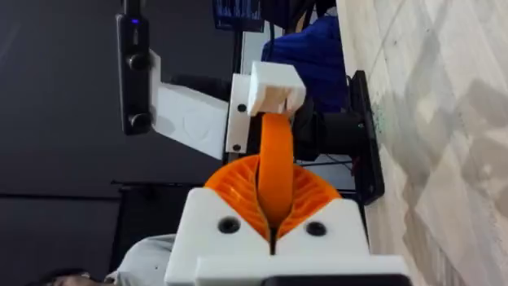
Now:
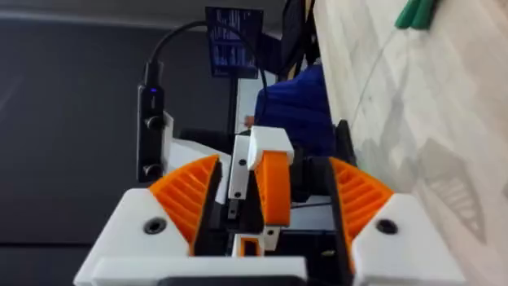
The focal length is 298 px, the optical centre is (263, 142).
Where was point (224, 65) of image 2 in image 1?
[227, 16]
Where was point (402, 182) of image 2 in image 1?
[432, 137]
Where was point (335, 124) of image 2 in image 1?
[350, 75]
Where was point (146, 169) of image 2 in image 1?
[131, 119]
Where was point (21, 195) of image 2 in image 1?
[23, 151]
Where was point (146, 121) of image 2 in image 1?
[128, 60]
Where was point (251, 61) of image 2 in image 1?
[256, 12]
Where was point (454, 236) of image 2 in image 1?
[499, 201]
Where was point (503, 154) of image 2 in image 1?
out of view
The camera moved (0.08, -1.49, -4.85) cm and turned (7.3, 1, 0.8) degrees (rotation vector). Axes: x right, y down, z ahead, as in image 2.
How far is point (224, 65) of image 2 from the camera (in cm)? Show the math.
In image 1: (227, 16)
Lens distortion: small
Corrected for the turn = (227, 16) rotated by (-7.3, -1, -0.8) degrees = (222, 59)
Disparity in y = 59 - 65 = -6 px, too small to triangulate
Estimated depth ~ 139.4 cm
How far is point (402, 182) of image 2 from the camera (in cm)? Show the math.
In image 1: (432, 137)
Lens distortion: small
Corrected for the turn = (432, 137) rotated by (-7.3, -1, -0.8) degrees = (426, 173)
Disparity in x = 426 - 402 = 24 px
Pixels from centre = 426 - 263 = 163 px
Depth = (focal length * move right - pixels from centre * move ahead) / disparity = (298 * 0.08 - 163 * (-4.85)) / 24 = (23.84 - (-790.55)) / 24 = 814.39 / 24 = 33.9 cm
